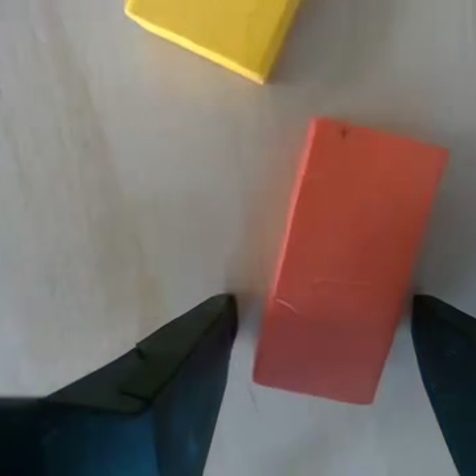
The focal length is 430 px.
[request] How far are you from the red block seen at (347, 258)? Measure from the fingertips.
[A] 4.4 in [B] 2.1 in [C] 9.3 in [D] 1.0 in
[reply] [D] 1.0 in
